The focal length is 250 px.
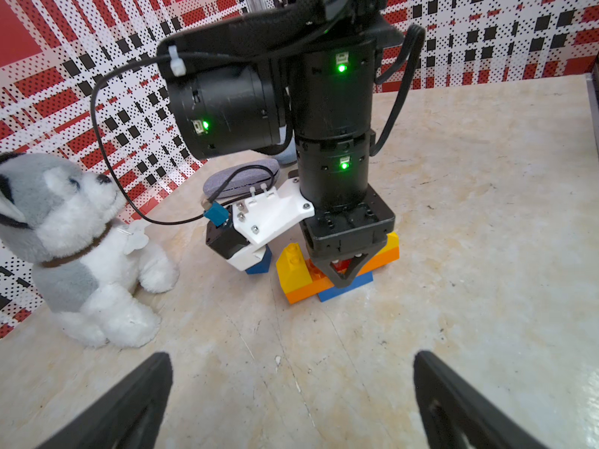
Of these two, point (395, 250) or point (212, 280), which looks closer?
point (395, 250)

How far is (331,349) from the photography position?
0.825 ft

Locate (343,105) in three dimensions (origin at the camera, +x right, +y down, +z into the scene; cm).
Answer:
(2.7, -6.9, 15.6)

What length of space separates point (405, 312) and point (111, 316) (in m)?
0.333

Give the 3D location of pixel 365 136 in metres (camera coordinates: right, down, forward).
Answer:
(0.045, -0.057, 0.175)

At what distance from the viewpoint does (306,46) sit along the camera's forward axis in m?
0.141

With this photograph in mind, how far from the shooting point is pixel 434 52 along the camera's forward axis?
1.992 feet

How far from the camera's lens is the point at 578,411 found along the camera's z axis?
0.596 ft

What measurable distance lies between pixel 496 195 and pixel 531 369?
19.8 centimetres

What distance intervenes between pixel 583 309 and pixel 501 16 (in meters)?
0.570

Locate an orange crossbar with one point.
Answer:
(305, 290)

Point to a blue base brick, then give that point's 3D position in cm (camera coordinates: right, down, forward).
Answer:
(355, 284), at (6.2, 6.2, 28.6)

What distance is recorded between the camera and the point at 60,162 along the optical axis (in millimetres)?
257

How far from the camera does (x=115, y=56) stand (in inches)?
19.25

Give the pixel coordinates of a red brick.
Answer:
(345,263)

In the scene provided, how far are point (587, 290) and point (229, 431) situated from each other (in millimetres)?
336

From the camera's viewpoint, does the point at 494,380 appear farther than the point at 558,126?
No

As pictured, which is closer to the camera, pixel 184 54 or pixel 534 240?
pixel 184 54

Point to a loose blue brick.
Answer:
[260, 264]

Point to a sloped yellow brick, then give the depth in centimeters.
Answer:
(292, 266), 25.6 centimeters

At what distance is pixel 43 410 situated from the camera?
0.948 feet

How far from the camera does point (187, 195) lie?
0.565 meters
